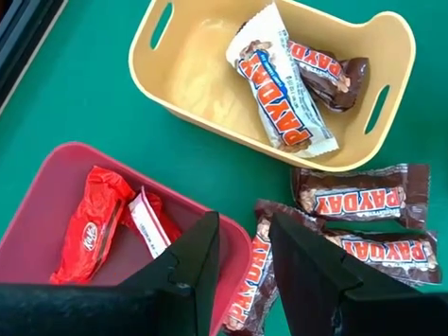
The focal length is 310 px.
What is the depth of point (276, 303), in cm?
21.8
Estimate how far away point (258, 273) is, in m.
0.20
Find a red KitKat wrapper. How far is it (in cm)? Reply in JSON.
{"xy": [107, 193], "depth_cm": 21.0}
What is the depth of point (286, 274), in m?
0.08
